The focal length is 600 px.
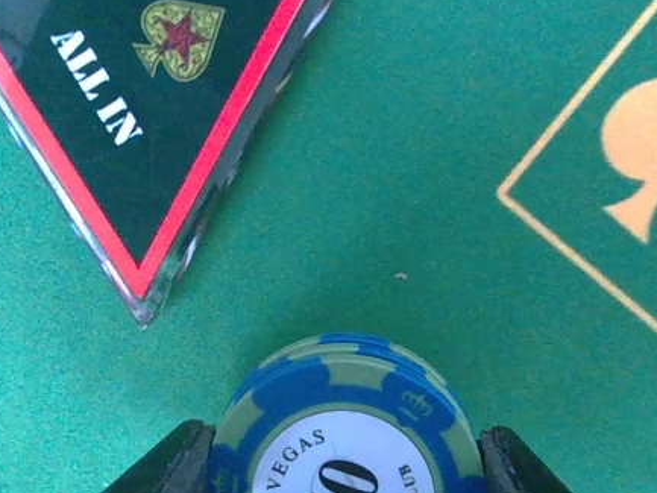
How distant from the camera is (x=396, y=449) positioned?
0.266 feet

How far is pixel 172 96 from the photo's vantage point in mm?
89

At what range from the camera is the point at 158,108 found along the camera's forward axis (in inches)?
3.53

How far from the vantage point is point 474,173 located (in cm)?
10.1

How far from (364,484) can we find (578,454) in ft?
0.16

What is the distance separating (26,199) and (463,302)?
7.7cm

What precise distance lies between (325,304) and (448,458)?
35 mm

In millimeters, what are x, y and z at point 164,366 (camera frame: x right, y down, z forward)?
(-29, 21, 106)

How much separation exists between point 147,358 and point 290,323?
0.03 metres

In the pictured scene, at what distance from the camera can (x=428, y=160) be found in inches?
3.95

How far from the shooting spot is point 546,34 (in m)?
0.10

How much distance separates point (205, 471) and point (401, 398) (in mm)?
30

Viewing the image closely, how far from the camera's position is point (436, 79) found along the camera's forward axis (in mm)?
98

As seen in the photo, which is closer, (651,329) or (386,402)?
(386,402)

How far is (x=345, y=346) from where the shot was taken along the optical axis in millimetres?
86

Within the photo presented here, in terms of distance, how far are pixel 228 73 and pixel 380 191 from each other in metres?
0.03

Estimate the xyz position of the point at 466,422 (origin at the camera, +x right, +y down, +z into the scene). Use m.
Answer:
(0.020, 0.025, 0.084)

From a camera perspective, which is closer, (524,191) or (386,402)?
(386,402)

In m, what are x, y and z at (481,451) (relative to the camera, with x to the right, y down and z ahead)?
(0.023, 0.030, 0.087)

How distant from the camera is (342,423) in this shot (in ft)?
0.27
